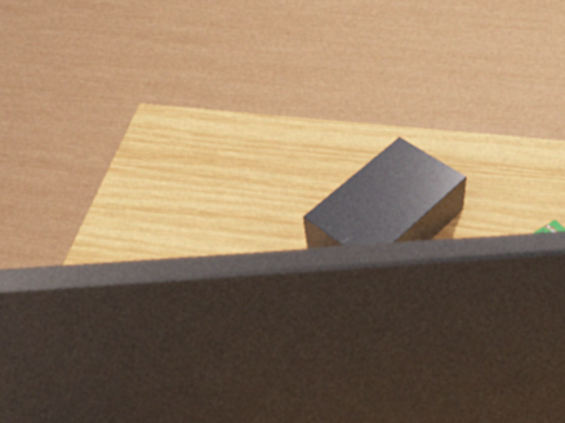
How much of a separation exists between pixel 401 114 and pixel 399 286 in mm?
1598

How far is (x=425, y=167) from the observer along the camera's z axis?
0.739m

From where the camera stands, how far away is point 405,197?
71.8 centimetres

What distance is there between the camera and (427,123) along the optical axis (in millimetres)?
1767

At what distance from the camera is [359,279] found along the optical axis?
225 millimetres

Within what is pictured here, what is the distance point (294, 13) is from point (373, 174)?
4.585 ft

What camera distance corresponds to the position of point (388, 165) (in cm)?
74.4

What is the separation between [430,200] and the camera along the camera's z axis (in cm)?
71.3

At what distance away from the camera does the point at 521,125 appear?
1733 mm

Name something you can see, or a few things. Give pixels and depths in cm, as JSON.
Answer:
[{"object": "box", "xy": [388, 200], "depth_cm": 71.8}]

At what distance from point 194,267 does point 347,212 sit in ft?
1.624

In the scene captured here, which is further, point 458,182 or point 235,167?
point 235,167

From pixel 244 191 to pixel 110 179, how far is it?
13.9 cm

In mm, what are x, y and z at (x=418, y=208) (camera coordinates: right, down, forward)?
(117, -3, 709)

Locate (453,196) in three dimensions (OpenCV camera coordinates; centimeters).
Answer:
(15.2, -1.3, 72.8)

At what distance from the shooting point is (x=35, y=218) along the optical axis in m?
1.708
